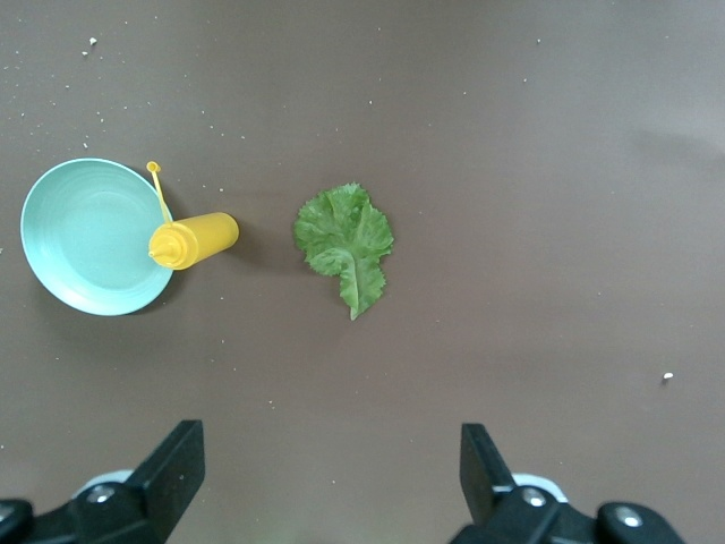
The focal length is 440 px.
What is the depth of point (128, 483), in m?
0.115
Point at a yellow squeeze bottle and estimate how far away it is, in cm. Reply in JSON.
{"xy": [182, 243], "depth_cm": 41.8}
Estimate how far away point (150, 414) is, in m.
0.619
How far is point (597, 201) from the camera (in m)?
0.545
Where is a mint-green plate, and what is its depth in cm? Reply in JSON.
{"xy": [92, 212], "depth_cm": 55.8}
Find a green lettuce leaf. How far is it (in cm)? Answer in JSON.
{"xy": [343, 235], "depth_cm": 55.3}
